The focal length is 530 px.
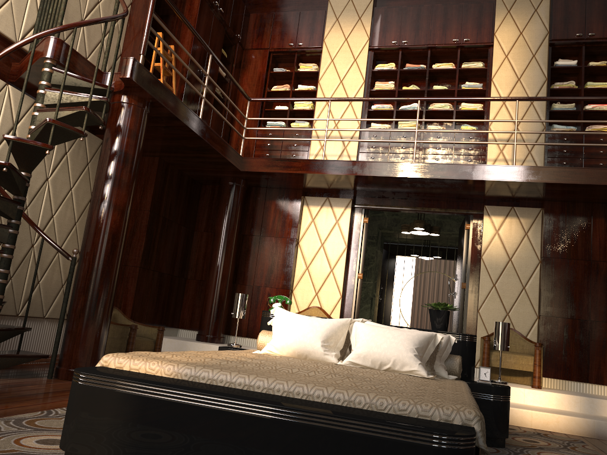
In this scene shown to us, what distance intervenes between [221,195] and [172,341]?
177 centimetres

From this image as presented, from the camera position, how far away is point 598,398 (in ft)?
15.1

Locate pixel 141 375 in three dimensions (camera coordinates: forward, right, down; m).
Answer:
(1.92, -0.59, 0.54)

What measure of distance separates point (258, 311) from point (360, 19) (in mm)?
3915

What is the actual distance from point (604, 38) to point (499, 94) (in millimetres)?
1306

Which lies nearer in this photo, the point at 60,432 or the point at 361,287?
the point at 60,432

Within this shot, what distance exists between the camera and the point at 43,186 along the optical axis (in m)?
4.51

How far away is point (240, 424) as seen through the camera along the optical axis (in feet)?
5.37

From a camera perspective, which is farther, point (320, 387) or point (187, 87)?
point (187, 87)

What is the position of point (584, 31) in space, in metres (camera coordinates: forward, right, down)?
(6.03, 3.22, -2.25)

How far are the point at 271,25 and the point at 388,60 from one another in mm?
1666

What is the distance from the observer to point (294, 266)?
6271 mm

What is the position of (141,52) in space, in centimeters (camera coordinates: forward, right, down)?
(405, -125, -135)

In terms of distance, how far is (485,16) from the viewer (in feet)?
21.0

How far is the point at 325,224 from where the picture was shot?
6296 mm

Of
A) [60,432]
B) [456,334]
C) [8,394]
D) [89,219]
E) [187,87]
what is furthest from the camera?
[187,87]

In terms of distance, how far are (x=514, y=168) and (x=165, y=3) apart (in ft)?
13.5

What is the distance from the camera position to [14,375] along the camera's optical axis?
369cm

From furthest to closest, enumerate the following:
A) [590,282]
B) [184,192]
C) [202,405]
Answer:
[184,192] > [590,282] > [202,405]

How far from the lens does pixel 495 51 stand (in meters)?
6.21

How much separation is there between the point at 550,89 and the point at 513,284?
7.70 feet

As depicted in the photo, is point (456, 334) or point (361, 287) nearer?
point (456, 334)

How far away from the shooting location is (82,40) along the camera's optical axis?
4.84 m
